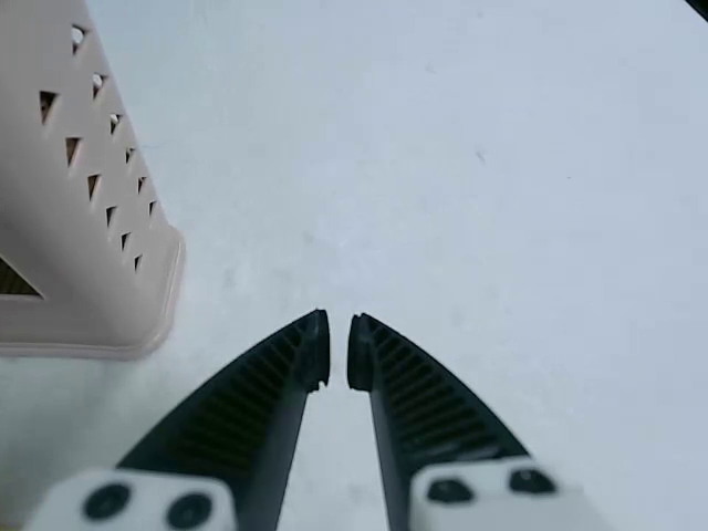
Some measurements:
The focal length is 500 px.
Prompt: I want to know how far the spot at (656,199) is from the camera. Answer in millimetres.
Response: 288 mm

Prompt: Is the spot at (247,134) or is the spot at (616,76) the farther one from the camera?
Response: the spot at (616,76)

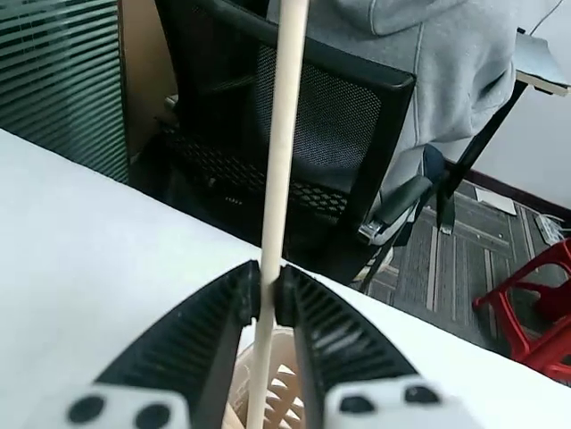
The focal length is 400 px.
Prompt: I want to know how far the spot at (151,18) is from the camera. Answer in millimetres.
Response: 920 mm

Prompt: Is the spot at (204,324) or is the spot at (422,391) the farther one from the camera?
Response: the spot at (204,324)

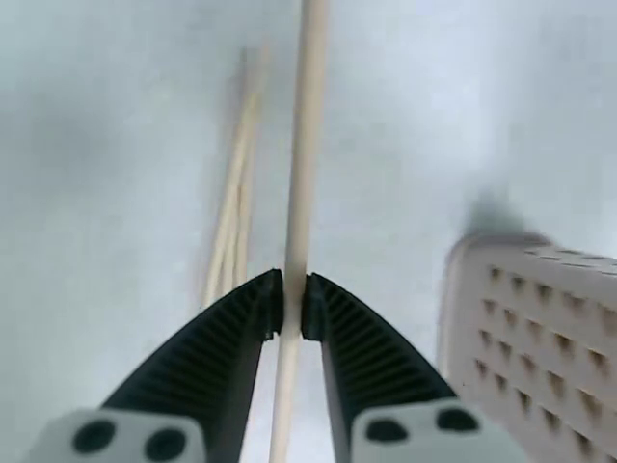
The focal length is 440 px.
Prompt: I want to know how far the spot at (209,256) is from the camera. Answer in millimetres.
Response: 216 mm

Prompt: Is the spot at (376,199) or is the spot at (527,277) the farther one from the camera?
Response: the spot at (376,199)

